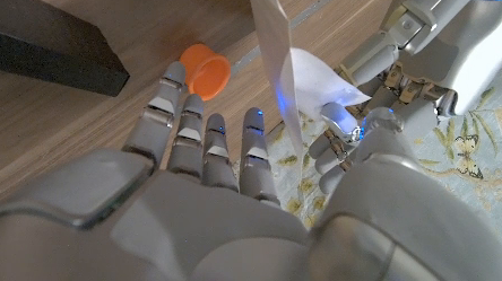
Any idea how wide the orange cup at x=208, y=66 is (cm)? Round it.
Looks like 6 cm.

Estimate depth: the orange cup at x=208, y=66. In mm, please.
Close to 291 mm.

